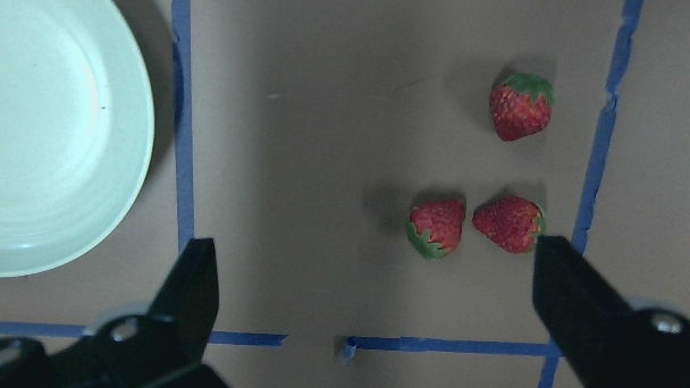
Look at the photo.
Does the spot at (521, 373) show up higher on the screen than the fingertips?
No.
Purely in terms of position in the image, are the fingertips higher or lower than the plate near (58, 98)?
Lower.
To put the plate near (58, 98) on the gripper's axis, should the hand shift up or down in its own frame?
up
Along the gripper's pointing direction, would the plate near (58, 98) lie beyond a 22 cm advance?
No.
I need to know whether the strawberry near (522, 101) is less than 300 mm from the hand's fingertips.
Yes.
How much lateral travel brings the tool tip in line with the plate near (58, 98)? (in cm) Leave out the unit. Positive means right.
-16.4
